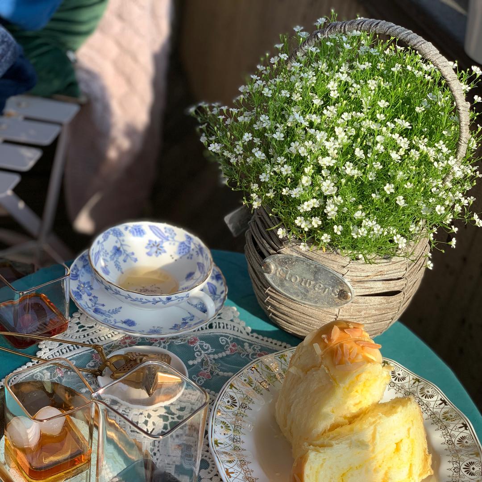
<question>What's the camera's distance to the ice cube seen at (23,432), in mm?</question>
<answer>around 672 millimetres</answer>
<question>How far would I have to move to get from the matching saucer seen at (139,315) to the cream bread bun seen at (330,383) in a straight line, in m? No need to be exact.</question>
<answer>around 0.22 metres</answer>
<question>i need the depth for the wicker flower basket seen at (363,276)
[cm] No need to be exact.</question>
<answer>around 76 centimetres</answer>
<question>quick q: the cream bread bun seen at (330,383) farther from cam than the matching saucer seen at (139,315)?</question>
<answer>nope</answer>
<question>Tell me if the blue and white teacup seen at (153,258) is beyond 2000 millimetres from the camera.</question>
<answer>nope</answer>
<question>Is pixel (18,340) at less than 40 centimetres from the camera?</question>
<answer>nope</answer>
